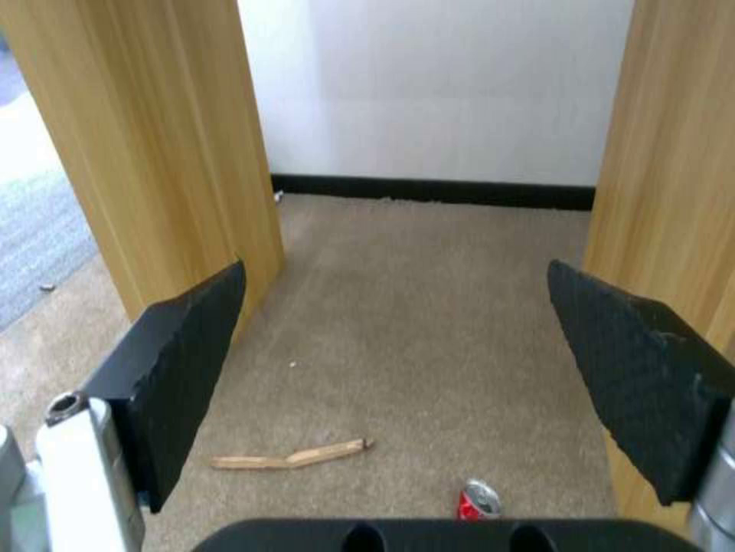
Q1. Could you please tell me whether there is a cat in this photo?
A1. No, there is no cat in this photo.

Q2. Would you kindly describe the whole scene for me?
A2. The view looks down at a beige-brown floor between two upright wood-grain panels, with a pale wall and a black baseboard at the back. A wooden stick and a red and silver can lie on the floor near the front. Dark gripper fingers reach in from the left and right sides.

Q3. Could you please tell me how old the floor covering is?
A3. I'm sorry, but the age of the floor covering can't be told from this photo.

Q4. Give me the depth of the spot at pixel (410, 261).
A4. Its depth is about 866 millimetres.

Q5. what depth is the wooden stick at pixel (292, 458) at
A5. It's roughly 563 millimetres from the lens.

